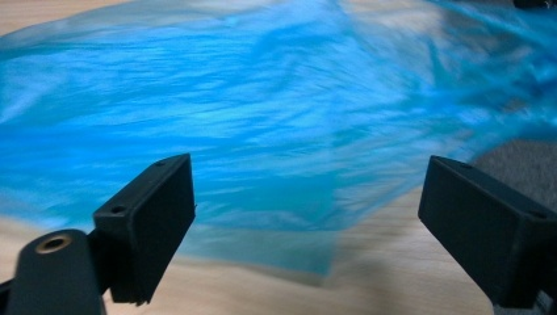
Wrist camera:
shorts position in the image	Can't see any shorts.
the point at (440, 230)/the point at (543, 208) closer to camera	The point at (543, 208).
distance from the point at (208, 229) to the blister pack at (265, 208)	Not in frame.
